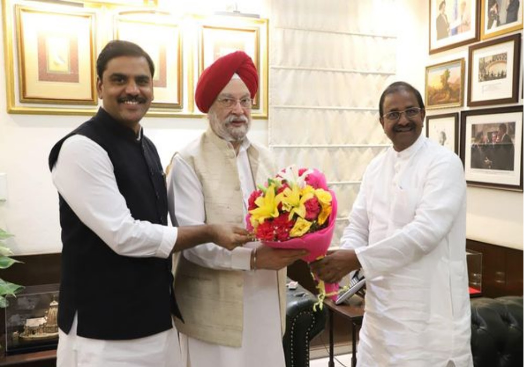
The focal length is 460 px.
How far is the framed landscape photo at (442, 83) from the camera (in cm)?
350.2
